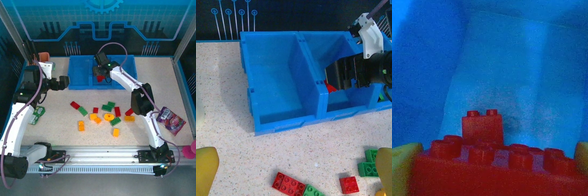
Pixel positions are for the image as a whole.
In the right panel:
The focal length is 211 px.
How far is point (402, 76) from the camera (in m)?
0.113
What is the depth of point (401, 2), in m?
0.104
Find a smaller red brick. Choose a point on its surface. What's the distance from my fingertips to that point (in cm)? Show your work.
Where the fingertips would meet: at (498, 153), depth ≈ 9.3 cm
Smaller red brick: at (483, 128), depth ≈ 15.7 cm
Forward = object depth - fingertip depth = 15.7 - 9.3 = 6.4 cm
Right of the fingertips ≈ -1.1 cm
Down from the fingertips ≈ 0.5 cm
Straight-line distance = √(forward² + right² + down²) = √(6.4² + (-1.1)² + 0.5²) = 6.5 cm
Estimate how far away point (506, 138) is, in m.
0.190
